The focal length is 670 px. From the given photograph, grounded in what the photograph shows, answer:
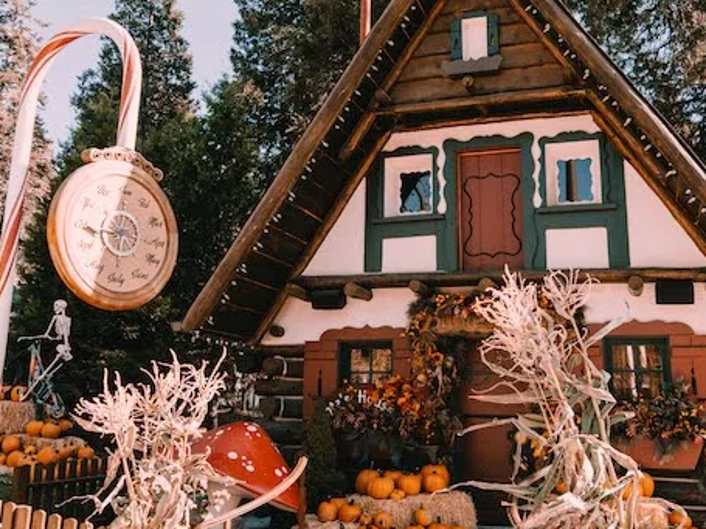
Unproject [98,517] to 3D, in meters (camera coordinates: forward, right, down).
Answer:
(7.71, -2.80, 2.78)

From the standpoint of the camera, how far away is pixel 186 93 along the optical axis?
2642 cm

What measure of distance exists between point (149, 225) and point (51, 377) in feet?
33.7

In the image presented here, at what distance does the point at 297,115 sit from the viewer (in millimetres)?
18476

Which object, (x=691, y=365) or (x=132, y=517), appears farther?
(x=691, y=365)

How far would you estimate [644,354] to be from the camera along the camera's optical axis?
27.8 ft

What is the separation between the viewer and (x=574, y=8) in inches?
560

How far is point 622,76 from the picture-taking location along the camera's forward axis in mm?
7905

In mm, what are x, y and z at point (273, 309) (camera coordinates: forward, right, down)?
(10086, -1166, 655)

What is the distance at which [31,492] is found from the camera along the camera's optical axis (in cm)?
690

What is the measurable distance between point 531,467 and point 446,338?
190 centimetres

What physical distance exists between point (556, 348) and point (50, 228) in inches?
156

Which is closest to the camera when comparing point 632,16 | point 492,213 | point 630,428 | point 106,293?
point 106,293

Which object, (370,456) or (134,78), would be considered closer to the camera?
(134,78)

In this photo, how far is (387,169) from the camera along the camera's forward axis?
9.87m

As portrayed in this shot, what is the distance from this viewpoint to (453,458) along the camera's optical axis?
887 cm

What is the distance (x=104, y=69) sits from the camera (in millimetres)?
25403

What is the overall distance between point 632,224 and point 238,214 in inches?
404

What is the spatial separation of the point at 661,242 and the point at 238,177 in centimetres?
1090

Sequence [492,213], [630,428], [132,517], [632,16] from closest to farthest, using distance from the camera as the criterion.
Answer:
[132,517] < [630,428] < [492,213] < [632,16]

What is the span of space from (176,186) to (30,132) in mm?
9892

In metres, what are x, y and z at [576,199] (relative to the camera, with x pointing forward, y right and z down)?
(8.99, 3.07, -0.90)

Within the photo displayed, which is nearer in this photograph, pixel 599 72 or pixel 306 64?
pixel 599 72
